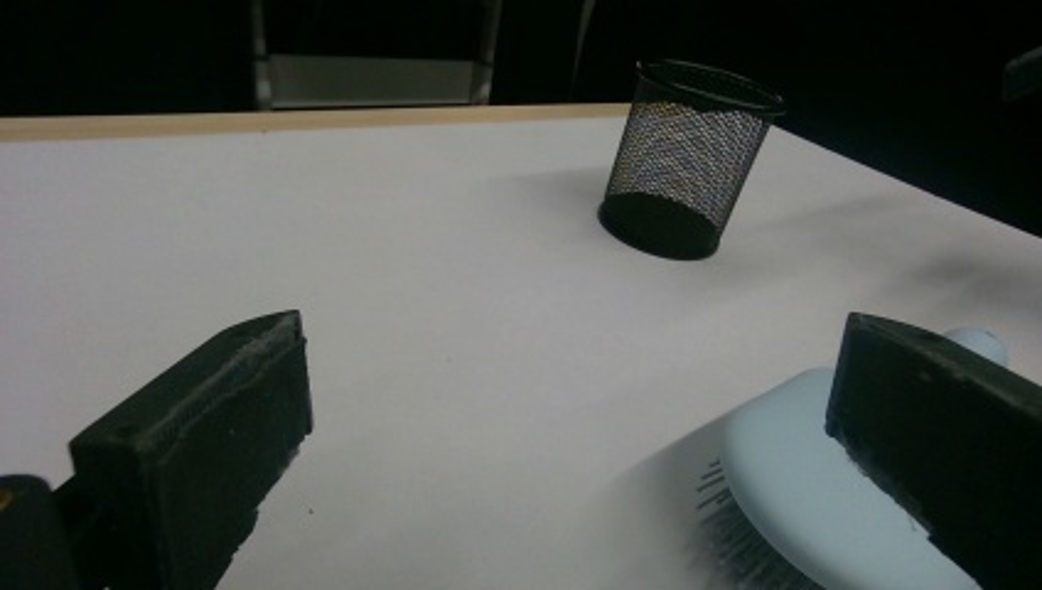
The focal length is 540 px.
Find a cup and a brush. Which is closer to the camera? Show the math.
Cup: at (704, 111), depth: about 28.2 cm
Brush: at (809, 529), depth: about 13.7 cm
Comparison: 13.7 < 28.2
Answer: brush
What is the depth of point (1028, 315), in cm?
36.9
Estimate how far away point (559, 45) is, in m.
1.993
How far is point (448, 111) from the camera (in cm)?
54.1
